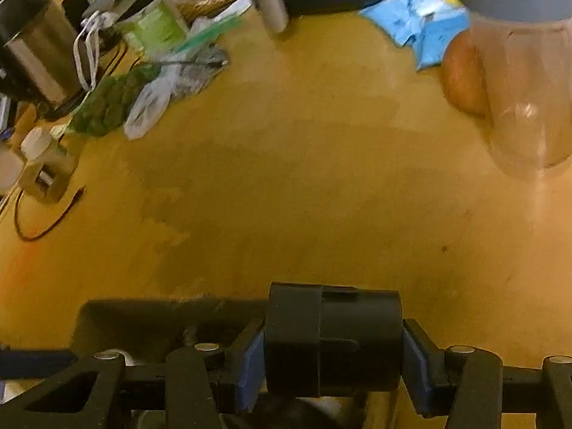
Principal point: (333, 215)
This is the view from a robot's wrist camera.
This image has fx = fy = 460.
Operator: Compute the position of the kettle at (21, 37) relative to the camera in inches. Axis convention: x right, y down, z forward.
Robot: (-20.9, -12.3, 23.4)
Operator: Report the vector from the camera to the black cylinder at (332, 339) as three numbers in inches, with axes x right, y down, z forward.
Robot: (0.0, 1.2, 4.5)
